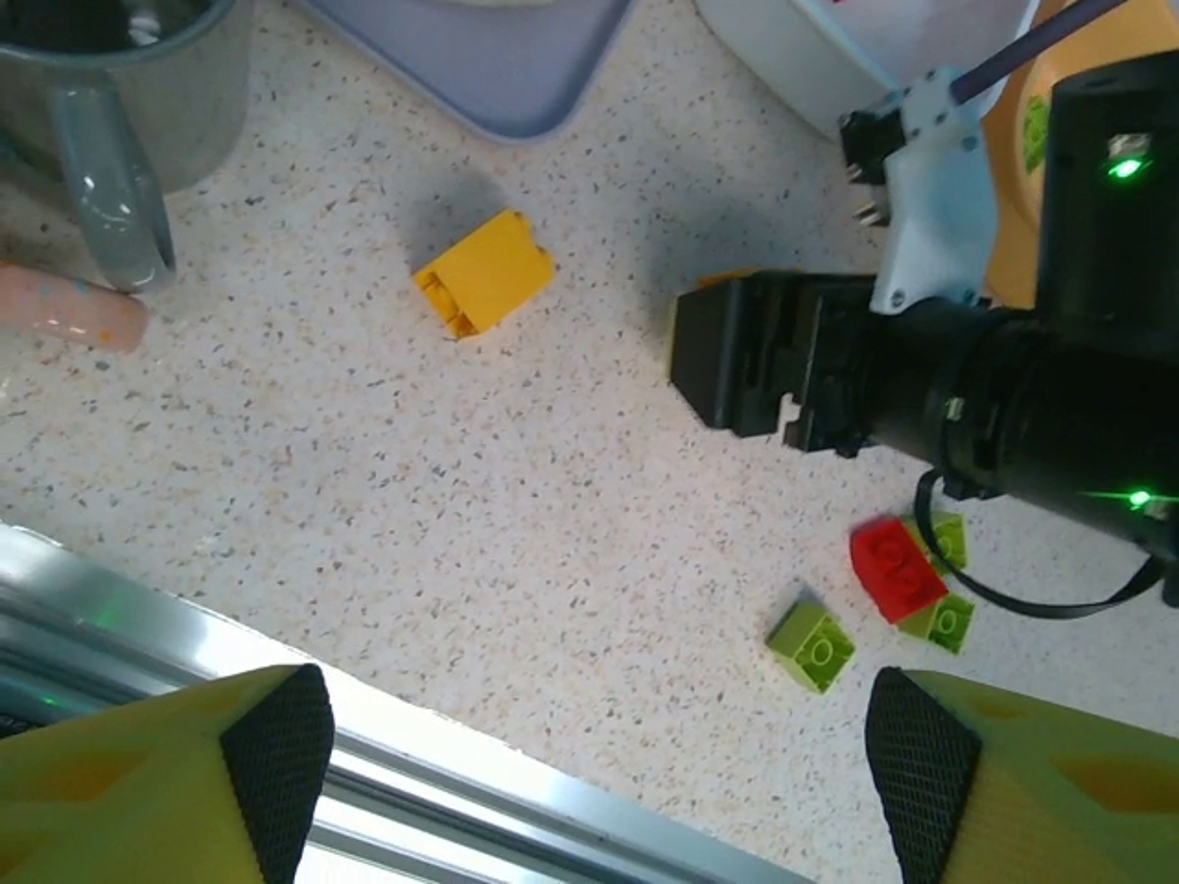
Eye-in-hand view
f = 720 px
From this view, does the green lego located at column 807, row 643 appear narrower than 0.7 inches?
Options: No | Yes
No
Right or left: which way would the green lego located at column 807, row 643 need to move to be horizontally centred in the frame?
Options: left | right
left
